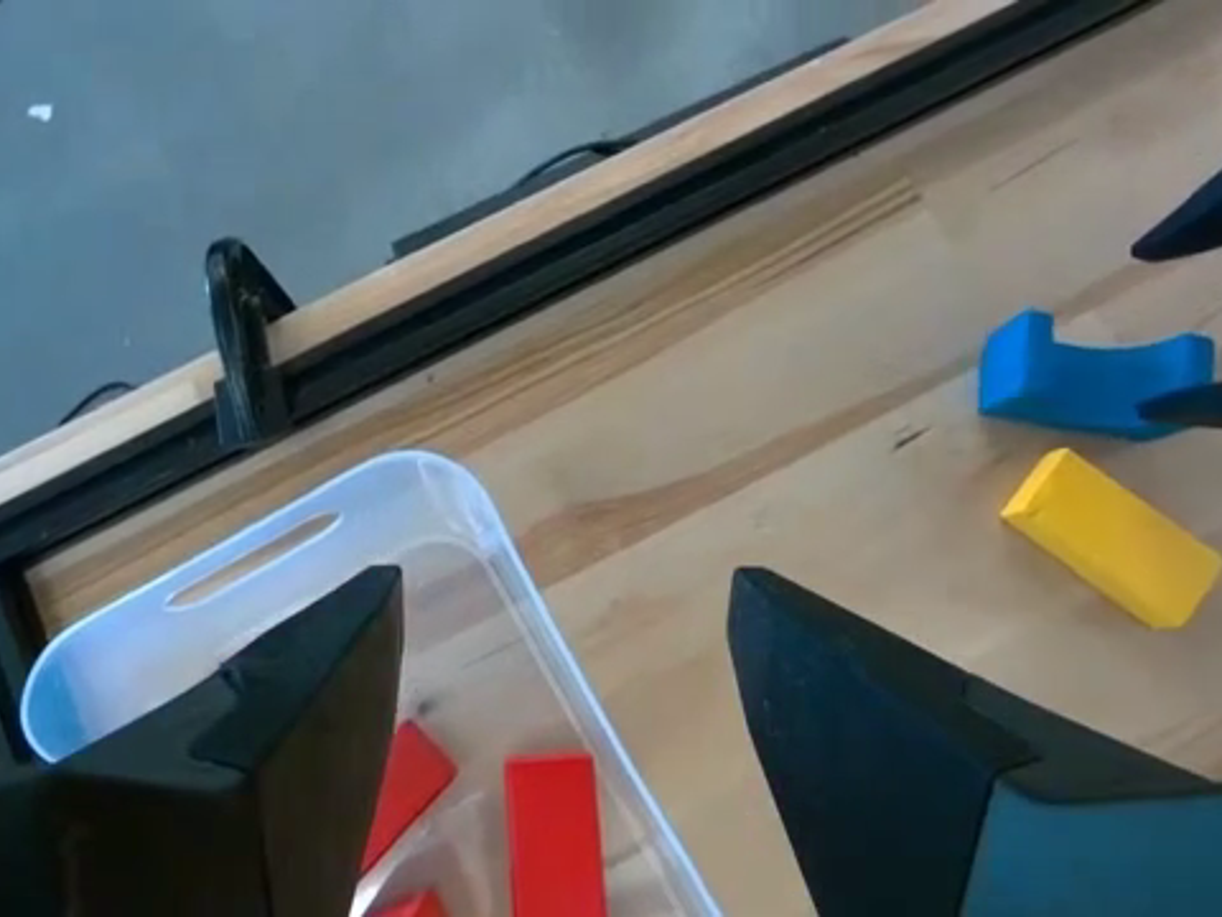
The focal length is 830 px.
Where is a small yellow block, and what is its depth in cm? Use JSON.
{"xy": [1078, 513], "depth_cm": 27.6}
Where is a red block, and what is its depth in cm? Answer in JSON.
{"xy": [558, 880], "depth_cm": 25.7}
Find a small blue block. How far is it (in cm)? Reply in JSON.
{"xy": [1067, 385], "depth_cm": 28.8}
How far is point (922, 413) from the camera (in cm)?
30.2
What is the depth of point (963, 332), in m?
0.31
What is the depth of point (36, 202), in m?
1.36
